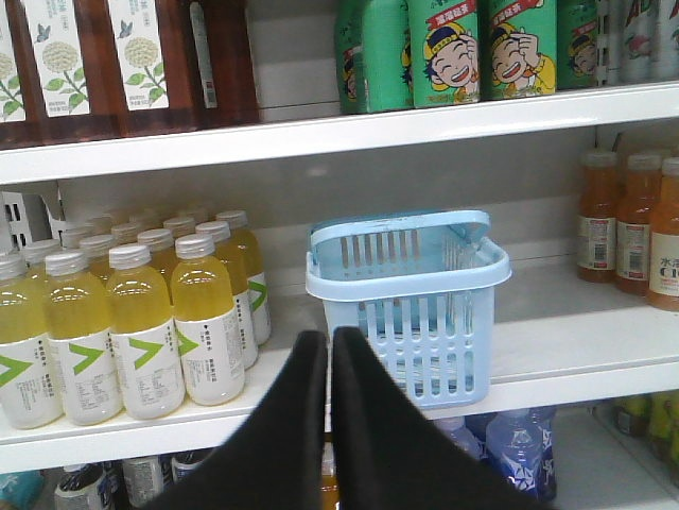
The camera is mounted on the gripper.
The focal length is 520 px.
the basket @ x=407, y=279 camera range - 0.470 m.
Euclidean the spot at x=279, y=189–the basket @ x=407, y=279 - 0.431 m.
the spot at x=255, y=61 distance from lens - 0.789 m.
spatial distance the spot at x=255, y=61 to the spot at x=628, y=276 - 0.624 m.
sensor-to-spot at x=279, y=189 distance - 0.858 m.
camera depth of the spot at x=146, y=130 - 0.531 m.
foreground pick, the spot at x=290, y=126 vs the spot at x=563, y=37 - The spot at x=290, y=126.
